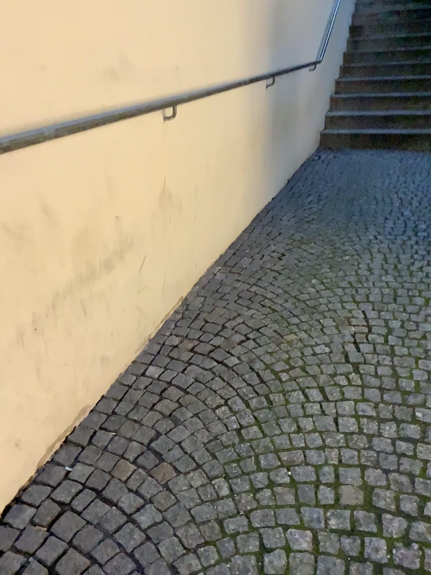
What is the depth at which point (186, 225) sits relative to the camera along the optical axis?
231 cm

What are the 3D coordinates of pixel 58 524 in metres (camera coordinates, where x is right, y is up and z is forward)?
(-0.39, -0.58, 1.24)

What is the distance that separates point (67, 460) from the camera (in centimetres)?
143

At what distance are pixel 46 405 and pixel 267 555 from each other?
0.70 metres

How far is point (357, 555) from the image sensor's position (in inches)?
45.6

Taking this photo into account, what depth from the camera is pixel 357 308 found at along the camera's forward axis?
7.30 feet

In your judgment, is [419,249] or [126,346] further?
[419,249]

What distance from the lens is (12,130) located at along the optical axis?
1.19 metres

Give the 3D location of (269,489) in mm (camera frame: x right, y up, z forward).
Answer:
(142, -530, 1331)

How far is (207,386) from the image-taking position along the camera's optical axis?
1.73 meters

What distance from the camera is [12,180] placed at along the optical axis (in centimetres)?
120

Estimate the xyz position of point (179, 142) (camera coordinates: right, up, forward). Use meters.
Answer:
(-0.15, 0.62, 2.14)

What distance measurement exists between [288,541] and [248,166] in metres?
2.35

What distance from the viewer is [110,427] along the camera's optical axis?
156 cm

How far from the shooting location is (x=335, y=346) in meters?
1.95

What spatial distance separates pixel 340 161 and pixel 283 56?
4.27 feet

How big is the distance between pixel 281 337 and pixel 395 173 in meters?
2.94

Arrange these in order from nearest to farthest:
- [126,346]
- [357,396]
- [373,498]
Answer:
[373,498]
[357,396]
[126,346]

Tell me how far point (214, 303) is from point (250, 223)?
3.61 feet

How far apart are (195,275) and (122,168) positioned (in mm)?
885

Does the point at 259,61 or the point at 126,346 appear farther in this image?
the point at 259,61

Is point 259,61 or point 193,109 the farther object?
point 259,61

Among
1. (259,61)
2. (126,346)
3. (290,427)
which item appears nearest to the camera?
(290,427)
